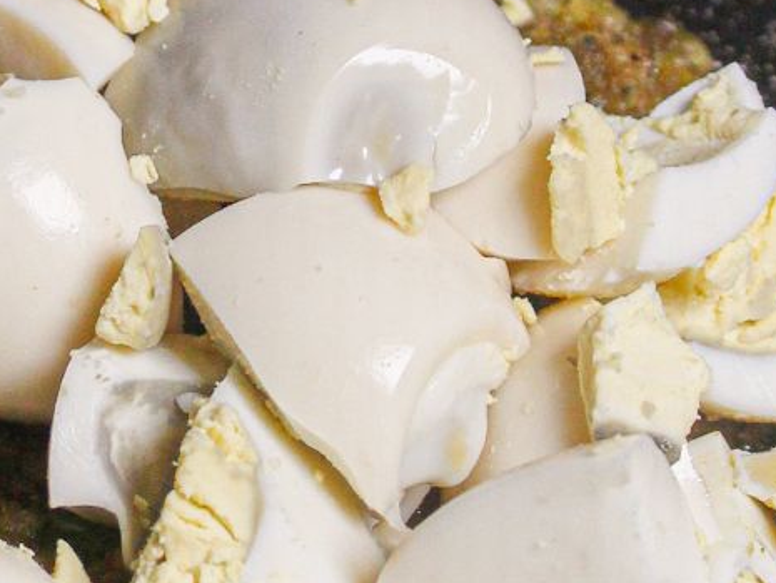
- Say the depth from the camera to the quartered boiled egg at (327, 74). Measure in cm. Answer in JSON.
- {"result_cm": 40.6}
